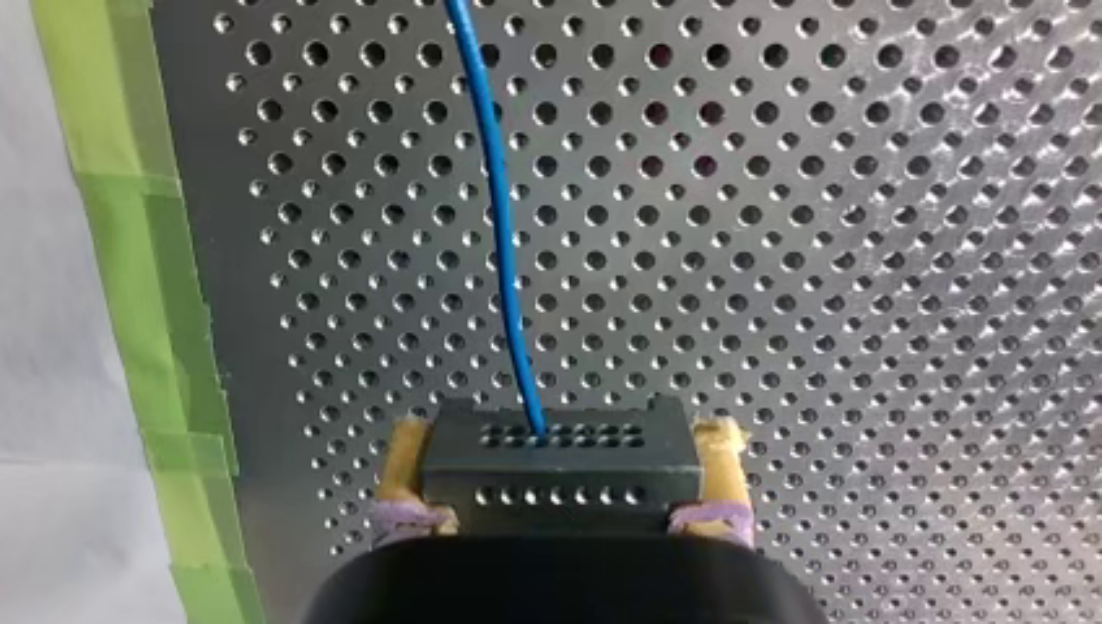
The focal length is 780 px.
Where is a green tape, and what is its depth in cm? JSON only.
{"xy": [94, 32], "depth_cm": 27.8}
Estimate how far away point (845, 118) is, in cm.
29.6
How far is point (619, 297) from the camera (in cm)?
33.6
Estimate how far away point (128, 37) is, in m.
0.279
